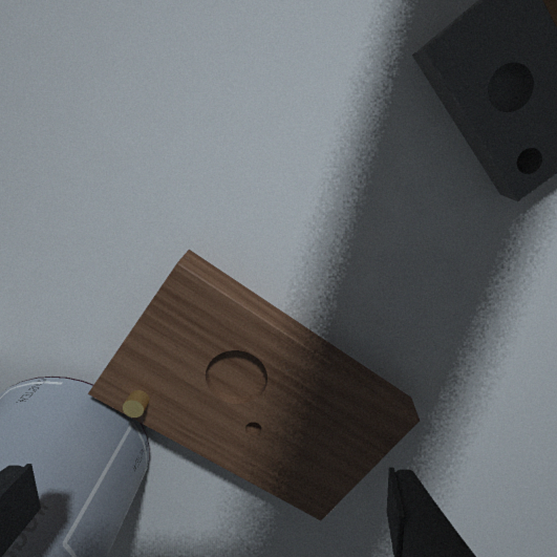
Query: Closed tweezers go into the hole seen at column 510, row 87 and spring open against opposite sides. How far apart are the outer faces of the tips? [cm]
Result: 1.5
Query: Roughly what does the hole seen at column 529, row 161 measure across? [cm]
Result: 0.9
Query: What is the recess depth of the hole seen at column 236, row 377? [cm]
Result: 0.5
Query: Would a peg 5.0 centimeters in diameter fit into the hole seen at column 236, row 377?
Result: No.
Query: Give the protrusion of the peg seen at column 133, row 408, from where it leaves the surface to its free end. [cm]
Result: 0.7
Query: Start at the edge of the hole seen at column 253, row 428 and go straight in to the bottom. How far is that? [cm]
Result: 0.6
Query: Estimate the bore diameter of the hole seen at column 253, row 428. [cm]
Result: 0.7
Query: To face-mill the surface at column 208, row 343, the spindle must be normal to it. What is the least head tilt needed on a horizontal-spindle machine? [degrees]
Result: 90
